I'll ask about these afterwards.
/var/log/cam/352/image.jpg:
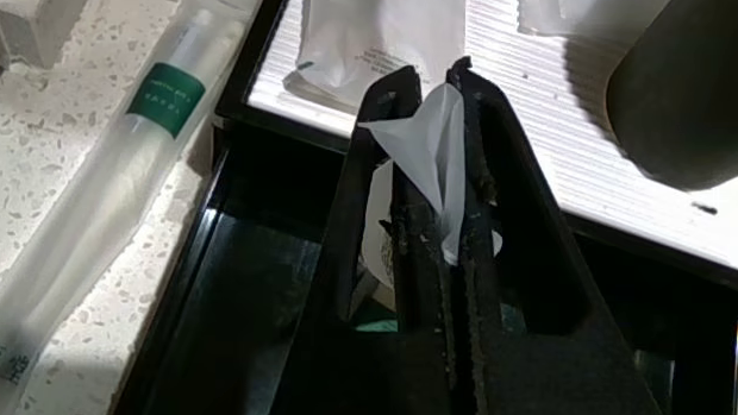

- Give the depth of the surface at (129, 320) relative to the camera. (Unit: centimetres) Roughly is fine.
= 30
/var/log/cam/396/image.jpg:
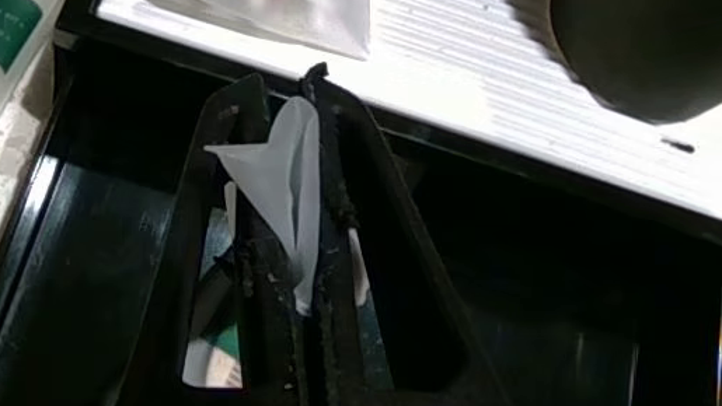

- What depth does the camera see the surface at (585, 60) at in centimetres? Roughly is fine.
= 28
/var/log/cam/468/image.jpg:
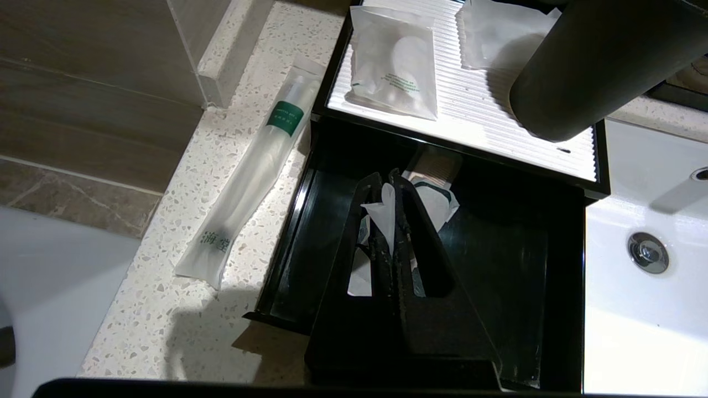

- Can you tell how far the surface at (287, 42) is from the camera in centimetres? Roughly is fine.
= 36
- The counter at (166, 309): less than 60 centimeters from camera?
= Yes
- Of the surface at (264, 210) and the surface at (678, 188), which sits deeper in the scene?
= surface at (678, 188)
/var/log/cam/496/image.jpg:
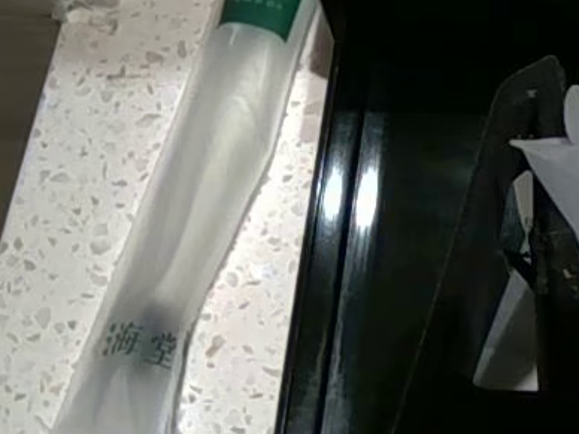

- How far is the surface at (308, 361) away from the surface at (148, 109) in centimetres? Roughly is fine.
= 12
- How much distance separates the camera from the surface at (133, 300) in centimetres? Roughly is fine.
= 28
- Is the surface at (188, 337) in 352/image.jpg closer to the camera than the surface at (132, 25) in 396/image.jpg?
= No
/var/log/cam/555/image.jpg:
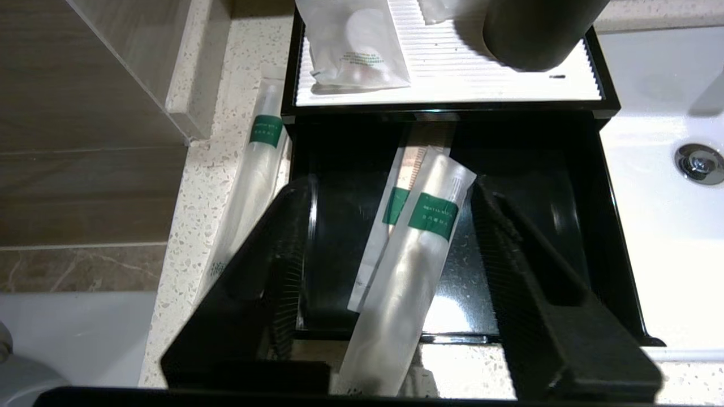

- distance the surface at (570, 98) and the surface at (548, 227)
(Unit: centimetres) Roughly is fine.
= 9
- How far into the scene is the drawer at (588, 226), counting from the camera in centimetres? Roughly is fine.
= 24
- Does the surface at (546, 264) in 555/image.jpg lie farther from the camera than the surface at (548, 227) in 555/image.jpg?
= No
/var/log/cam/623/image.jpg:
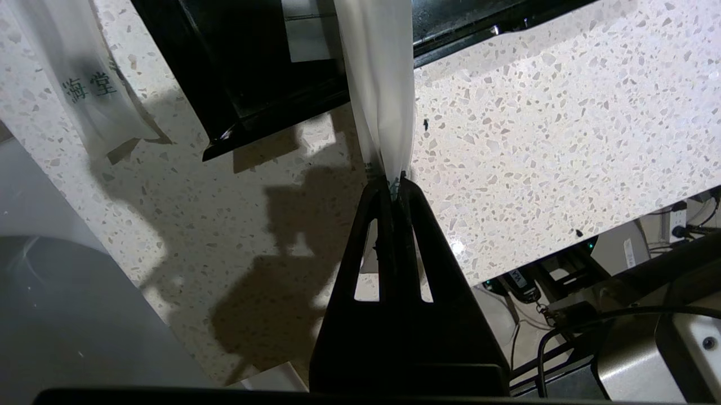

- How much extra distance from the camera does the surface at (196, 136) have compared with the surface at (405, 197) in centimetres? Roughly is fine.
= 7
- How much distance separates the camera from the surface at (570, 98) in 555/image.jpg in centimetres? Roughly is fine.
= 24
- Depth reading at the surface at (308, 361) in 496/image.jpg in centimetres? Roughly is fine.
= 25
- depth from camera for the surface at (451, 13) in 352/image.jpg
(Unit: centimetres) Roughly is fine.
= 30
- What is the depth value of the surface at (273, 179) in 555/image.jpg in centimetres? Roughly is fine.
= 29
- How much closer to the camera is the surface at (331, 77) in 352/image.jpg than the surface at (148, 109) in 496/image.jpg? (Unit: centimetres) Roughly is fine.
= 7
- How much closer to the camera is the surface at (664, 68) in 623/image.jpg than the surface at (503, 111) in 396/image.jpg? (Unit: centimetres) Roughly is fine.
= 8
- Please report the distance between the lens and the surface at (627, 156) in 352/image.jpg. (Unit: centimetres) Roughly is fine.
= 29
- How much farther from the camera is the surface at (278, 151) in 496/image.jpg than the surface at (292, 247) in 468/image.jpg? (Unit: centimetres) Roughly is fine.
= 5
